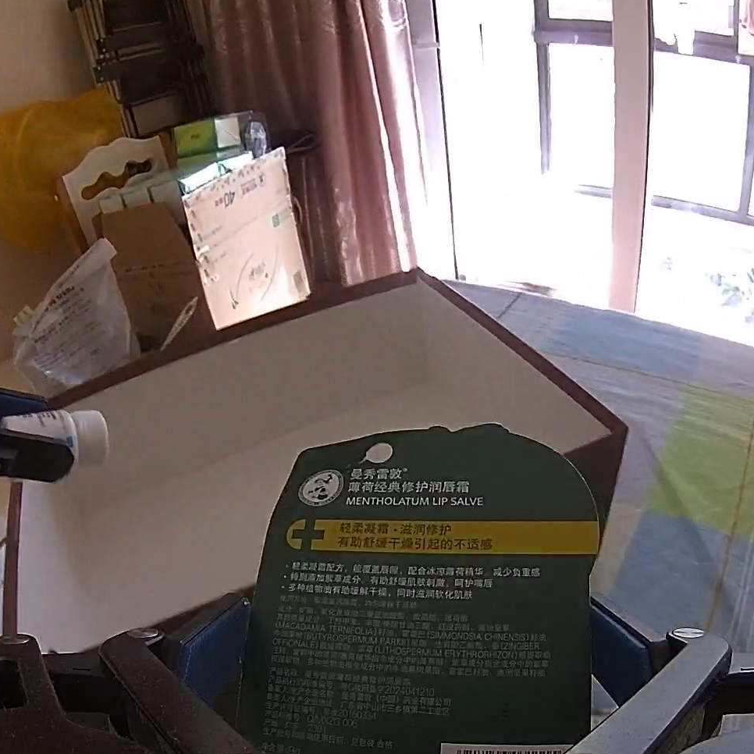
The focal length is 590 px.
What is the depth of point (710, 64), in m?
2.060
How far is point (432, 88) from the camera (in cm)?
148.3
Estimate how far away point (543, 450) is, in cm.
14.8
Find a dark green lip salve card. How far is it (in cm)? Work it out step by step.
Position in the image: (422, 606)
Edge pixels: (254, 597), (588, 597)
Size in the image = 588 - 254 = 334 px
Physical size ≈ 7.9 cm
Depth = focal length · physical size / size in the image = 590 · 7.9 / 334 = 14.0 cm
